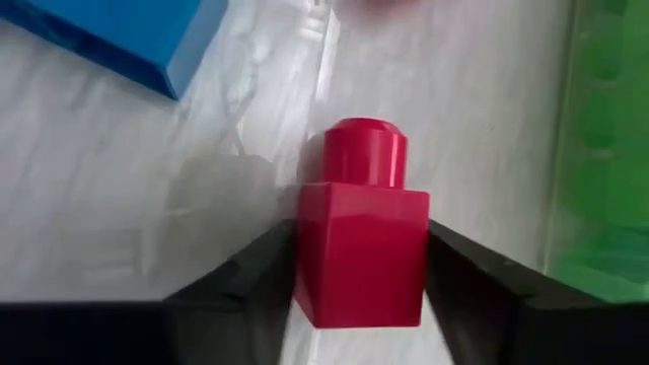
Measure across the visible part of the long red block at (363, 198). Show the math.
Physical size ≈ 5.7 cm
Edge pixels: (360, 326), (365, 119)
Size in pixels = √((365 - 360)² + (326 - 119)²) = 207 px
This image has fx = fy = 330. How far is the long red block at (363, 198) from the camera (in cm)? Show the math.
Distance from the camera = focal length · physical size / size in pixels = 330 · 5.7 / 207 = 9.1 cm
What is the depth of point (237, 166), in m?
0.11
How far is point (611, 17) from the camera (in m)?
0.14
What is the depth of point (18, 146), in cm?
9.4
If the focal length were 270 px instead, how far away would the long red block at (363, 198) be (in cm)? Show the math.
Distance from the camera = focal length · physical size / size in pixels = 270 · 5.7 / 207 = 7.4 cm
